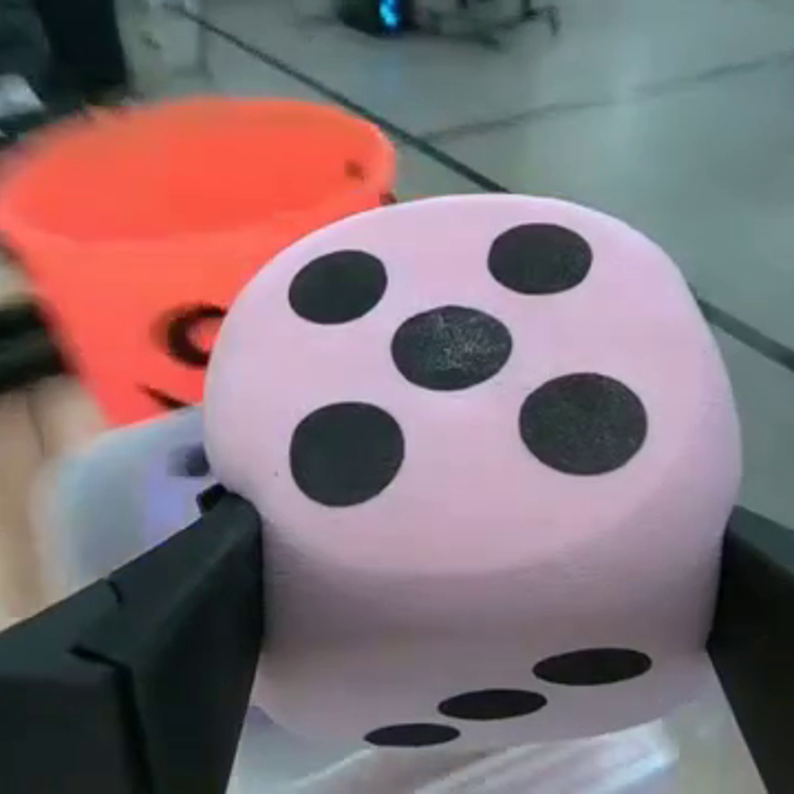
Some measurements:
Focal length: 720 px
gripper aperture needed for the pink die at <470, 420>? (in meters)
around 0.066 meters
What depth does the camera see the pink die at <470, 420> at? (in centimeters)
around 9.5 centimeters
